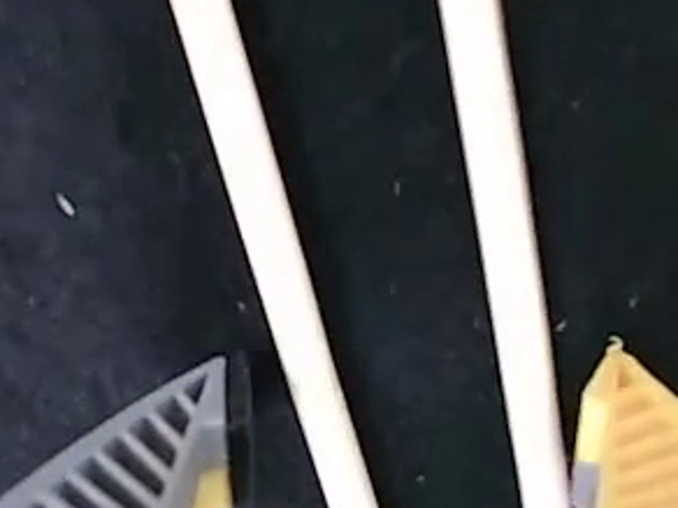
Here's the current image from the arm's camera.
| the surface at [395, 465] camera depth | 5.0 inches |
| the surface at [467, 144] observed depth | 4.4 inches |
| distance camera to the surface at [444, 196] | 4.6 inches |
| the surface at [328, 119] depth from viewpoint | 4.4 inches |
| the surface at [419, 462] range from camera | 5.0 inches |
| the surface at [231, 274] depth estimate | 4.7 inches |
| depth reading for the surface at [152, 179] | 4.5 inches |
